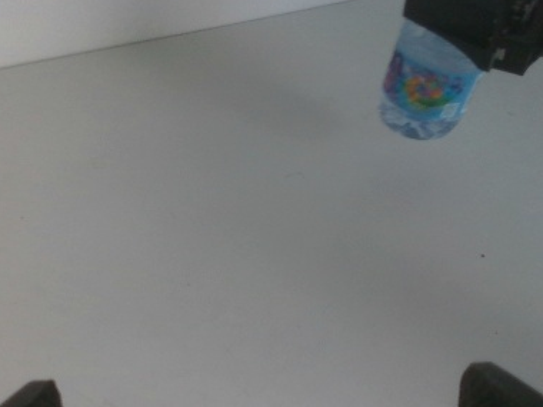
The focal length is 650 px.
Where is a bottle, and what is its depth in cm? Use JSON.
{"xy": [433, 73], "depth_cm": 42.2}
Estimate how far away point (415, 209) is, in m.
0.514
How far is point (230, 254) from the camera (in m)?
0.466
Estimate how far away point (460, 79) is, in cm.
41.9
